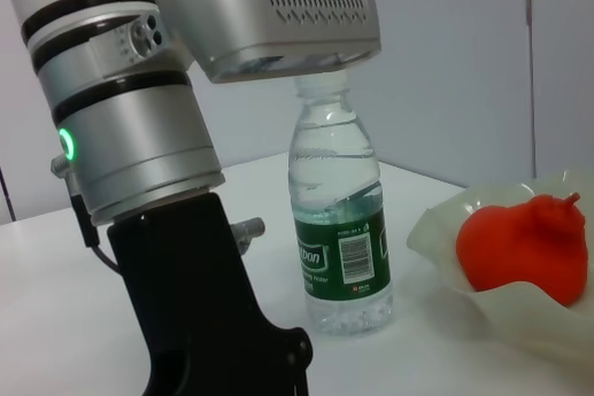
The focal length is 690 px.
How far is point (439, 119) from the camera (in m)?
0.725
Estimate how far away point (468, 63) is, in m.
0.662
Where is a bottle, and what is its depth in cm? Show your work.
Pixel: (334, 165)
Endpoints: (293, 209), (382, 198)
Size in pixels = √((382 − 293)² + (209 − 198)²) = 90 px
Physical size ≈ 5.7 cm
Depth = focal length × physical size ÷ size in pixels = 690 × 5.7 ÷ 90 = 43.7 cm
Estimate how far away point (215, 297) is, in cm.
26.2
